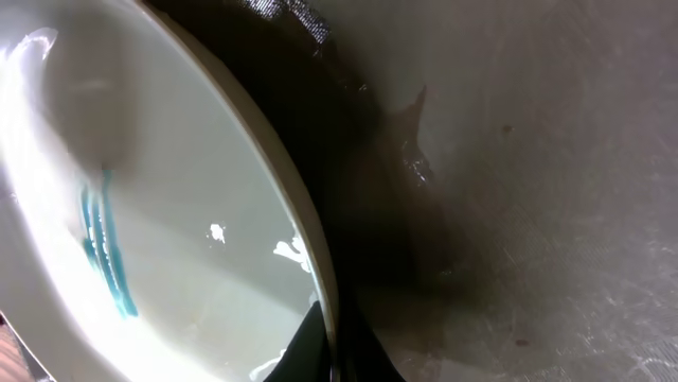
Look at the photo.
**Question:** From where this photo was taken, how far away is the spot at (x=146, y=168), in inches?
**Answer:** About 4.3 in.

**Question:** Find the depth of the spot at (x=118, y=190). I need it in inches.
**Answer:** About 4.7 in.

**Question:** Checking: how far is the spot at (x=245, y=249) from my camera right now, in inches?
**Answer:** About 4.0 in.

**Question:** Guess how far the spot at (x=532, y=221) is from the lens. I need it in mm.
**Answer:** About 70 mm.

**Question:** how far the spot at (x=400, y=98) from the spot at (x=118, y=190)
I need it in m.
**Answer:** About 0.103 m.

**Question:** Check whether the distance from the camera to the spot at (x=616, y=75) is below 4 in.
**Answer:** Yes.

